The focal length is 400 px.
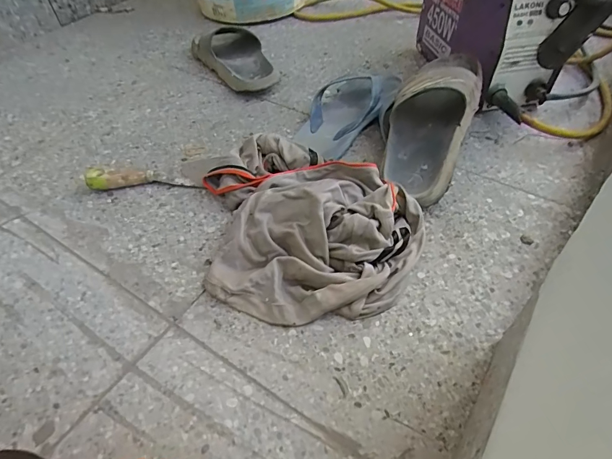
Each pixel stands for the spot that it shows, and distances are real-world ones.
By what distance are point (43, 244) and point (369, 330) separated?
0.419 m

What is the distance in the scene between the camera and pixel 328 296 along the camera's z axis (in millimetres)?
409

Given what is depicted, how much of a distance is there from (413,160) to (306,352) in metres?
0.301

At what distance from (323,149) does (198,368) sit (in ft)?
1.174

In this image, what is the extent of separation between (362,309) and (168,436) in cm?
21.5

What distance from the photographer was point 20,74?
0.817 meters

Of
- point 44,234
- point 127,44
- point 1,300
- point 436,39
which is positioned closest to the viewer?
point 1,300

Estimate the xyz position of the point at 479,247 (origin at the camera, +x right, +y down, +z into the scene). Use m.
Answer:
(0.208, 0.022, 0.474)

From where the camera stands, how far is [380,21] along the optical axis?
3.002 feet

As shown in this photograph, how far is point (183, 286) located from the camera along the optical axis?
0.451 m

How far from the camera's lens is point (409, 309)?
42.2 centimetres

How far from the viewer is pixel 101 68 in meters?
0.810

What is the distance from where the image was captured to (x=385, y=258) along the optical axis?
1.459 feet

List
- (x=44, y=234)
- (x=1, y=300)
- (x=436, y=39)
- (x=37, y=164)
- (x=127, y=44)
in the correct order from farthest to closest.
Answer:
(x=127, y=44) > (x=436, y=39) > (x=37, y=164) > (x=44, y=234) > (x=1, y=300)

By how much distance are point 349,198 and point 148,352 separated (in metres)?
0.275

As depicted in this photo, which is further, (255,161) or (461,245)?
(255,161)

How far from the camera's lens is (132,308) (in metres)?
0.435

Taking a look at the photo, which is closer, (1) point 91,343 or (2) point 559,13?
(1) point 91,343

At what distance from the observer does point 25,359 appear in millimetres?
401

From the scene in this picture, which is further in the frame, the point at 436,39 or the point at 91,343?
the point at 436,39

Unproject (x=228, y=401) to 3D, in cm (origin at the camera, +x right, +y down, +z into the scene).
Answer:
(-7.2, 15.9, 36.5)

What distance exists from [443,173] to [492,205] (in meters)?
0.085

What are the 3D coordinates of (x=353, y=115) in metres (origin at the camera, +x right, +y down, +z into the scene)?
(0.075, -0.181, 0.631)
